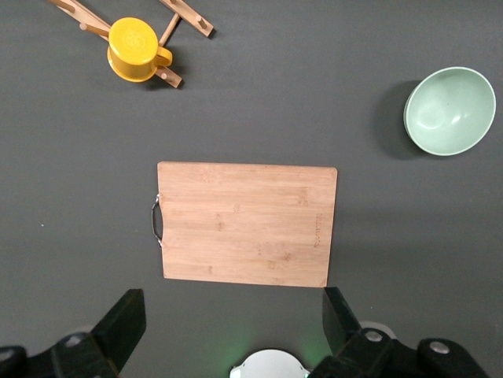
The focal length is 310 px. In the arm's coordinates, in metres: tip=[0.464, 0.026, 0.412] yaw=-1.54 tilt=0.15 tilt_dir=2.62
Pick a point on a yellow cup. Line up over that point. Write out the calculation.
Yellow cup: at (135, 55)
Going straight down, the gripper lands at: (265, 178)
Error right in the picture: about -0.178 m
Error up in the picture: about 0.198 m
Picture right, in the arm's axes = (cos(yaw), sin(yaw)) = (cos(-1.54), sin(-1.54)) = (0.031, -1.000)
Picture up, in the arm's axes = (-sin(yaw), cos(yaw)) = (1.000, 0.031)
Move = error right * picture right + error up * picture up = -0.178 * (0.031, -1.000) + 0.198 * (1.000, 0.031) = (0.192, 0.184) m
Goal = tip + move = (0.464, 0.026) + (0.192, 0.184) = (0.656, 0.210) m
Length of the move = sqrt(0.192^2 + 0.184^2) = 0.266 m
Lined up to begin with (within 0.02 m)? 0.266 >= 0.02, so no
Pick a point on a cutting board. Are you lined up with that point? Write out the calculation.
Cutting board: at (244, 224)
Going straight down, the gripper lands at: (265, 178)
Error right in the picture: about -0.042 m
Error up in the picture: about -0.087 m
Picture right, in the arm's axes = (cos(yaw), sin(yaw)) = (cos(-1.54), sin(-1.54)) = (0.031, -1.000)
Picture up, in the arm's axes = (-sin(yaw), cos(yaw)) = (1.000, 0.031)
Move = error right * picture right + error up * picture up = -0.042 * (0.031, -1.000) + (-0.087) * (1.000, 0.031) = (-0.088, 0.039) m
Goal = tip + move = (0.464, 0.026) + (-0.088, 0.039) = (0.376, 0.065) m
Length of the move = sqrt((-0.088)^2 + 0.039^2) = 0.096 m
Lined up (within 0.02 m)? 0.096 >= 0.02, so no
